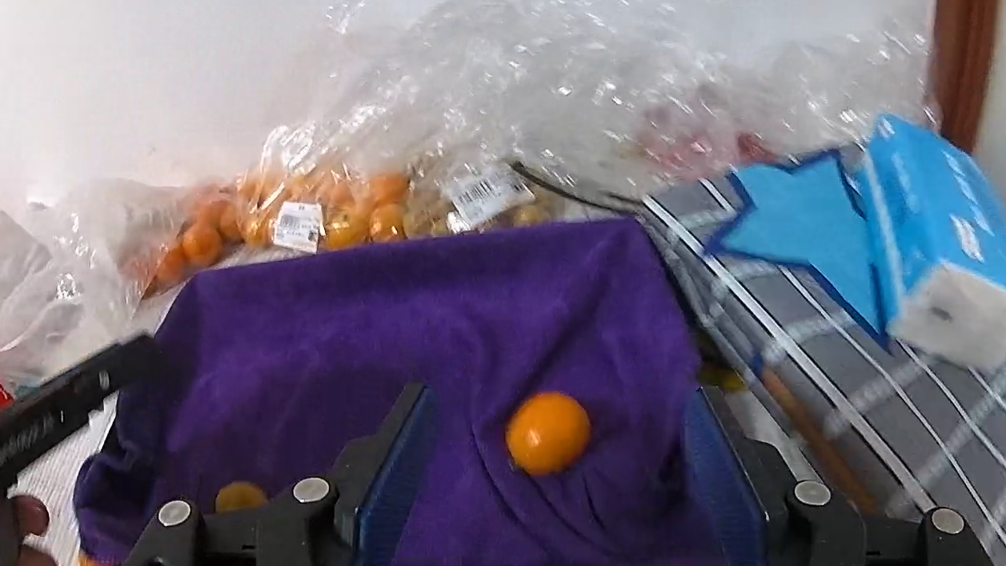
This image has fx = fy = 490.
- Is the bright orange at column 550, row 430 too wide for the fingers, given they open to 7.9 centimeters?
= no
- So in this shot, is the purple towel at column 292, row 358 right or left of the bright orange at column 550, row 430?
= left
